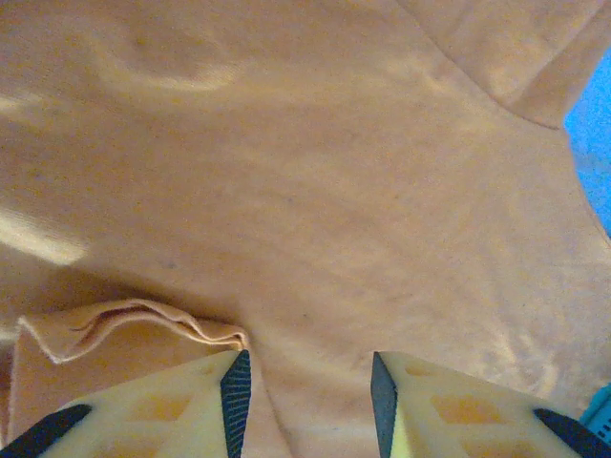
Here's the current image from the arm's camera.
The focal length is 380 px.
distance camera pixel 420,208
17.1 cm from the camera.
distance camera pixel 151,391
7.1 cm from the camera.
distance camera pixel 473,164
17.6 cm from the camera.
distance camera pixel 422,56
13.7 cm from the camera.
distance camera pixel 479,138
17.0 cm from the camera.
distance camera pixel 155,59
9.8 cm from the camera.
